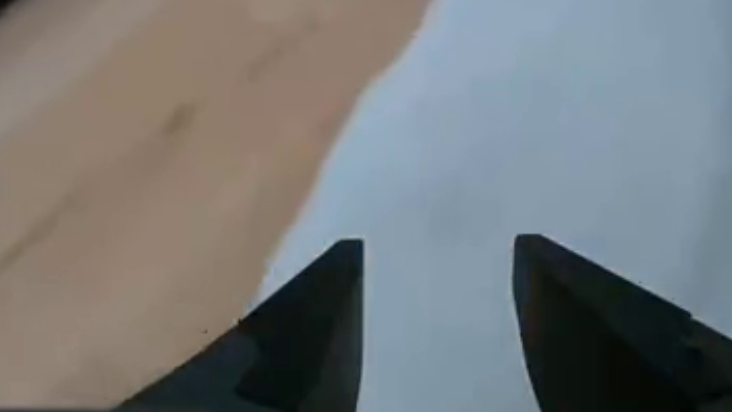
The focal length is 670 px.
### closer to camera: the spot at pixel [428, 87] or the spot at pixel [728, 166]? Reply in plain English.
The spot at pixel [728, 166] is in front.

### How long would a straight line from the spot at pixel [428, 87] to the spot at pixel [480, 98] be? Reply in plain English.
About 0.7 inches, straight-line.

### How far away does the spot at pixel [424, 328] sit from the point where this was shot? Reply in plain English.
The spot at pixel [424, 328] sits about 7.3 inches away.

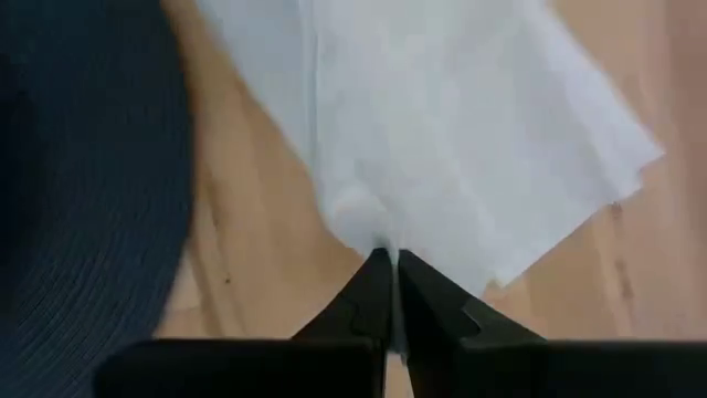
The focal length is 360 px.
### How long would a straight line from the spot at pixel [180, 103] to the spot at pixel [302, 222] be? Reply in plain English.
About 3.6 inches, straight-line.

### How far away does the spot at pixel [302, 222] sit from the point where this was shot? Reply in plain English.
The spot at pixel [302, 222] sits about 7.6 inches away.

